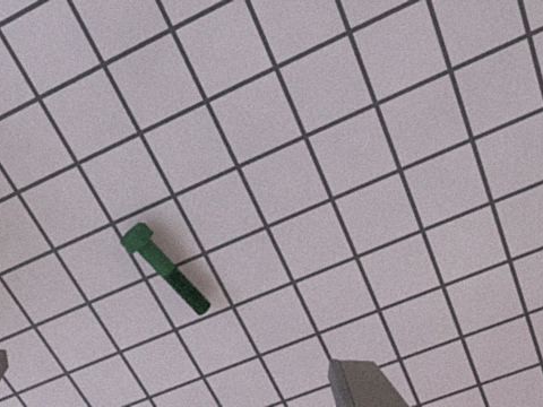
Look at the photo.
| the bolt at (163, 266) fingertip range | 4 cm |
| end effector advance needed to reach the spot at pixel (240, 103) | 4 cm |
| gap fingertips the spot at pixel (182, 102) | 6 cm |
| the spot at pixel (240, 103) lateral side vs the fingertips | right |
